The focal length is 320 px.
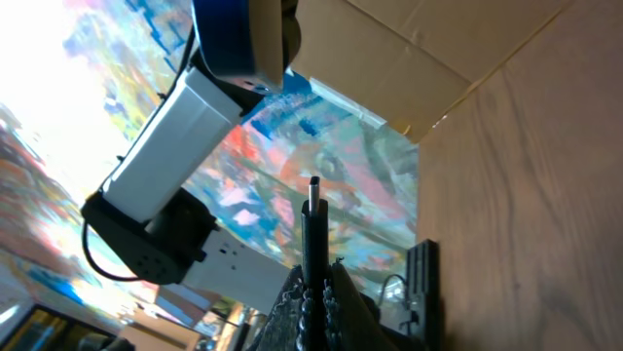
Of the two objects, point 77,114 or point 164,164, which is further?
point 77,114

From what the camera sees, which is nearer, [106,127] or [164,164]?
[164,164]

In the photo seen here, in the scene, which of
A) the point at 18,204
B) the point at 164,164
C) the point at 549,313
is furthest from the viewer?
the point at 18,204

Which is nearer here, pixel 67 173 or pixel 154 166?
pixel 154 166

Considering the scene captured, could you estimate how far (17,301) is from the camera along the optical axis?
4.148 meters

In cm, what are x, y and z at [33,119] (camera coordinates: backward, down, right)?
(-143.2, -24.8, -125.9)

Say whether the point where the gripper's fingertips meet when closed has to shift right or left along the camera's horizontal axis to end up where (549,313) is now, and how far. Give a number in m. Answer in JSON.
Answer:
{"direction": "right", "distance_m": 0.263}

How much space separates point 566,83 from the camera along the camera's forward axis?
48.4 centimetres

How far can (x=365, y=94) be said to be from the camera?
832mm

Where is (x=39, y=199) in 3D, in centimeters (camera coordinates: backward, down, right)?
(-203.6, 16.7, -175.2)

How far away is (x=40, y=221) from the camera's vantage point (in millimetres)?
2295

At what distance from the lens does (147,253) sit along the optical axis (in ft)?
1.067

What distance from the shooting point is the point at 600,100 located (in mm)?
416

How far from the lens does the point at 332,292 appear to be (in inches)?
3.03

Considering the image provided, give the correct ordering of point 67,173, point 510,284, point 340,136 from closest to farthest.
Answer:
point 510,284 → point 340,136 → point 67,173

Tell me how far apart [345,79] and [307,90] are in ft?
0.386

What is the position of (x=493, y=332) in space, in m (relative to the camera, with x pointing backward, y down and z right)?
(-0.388, 0.197, 0.229)

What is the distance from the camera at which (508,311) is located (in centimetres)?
38.5

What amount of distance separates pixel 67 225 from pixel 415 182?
2.380m

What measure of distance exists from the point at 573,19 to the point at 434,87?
0.275m

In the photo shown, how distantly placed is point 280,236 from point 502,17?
117.4 cm

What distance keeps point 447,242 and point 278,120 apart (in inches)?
24.38

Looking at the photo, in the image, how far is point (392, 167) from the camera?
0.989 metres

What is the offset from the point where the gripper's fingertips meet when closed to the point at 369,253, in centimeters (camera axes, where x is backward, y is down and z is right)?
(-127.5, 31.2, 26.4)

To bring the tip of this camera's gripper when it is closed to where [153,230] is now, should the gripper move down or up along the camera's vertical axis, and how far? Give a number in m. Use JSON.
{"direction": "down", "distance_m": 0.027}

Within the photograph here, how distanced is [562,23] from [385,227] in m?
0.817

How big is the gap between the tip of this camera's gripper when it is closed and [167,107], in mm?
202
